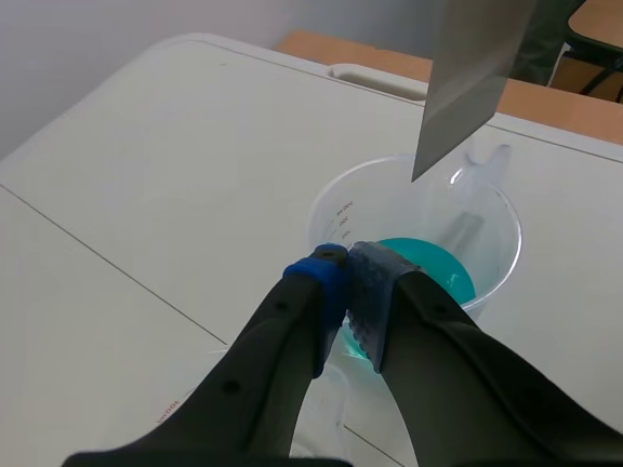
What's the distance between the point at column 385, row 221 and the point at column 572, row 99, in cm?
58.9 centimetres.
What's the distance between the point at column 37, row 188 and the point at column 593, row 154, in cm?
44.9 centimetres.
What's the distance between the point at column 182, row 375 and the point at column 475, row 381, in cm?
22.0 centimetres.
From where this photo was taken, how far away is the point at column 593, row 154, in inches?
12.3 inches.
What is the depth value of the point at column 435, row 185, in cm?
24.2 centimetres.
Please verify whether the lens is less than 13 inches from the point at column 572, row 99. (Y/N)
N.
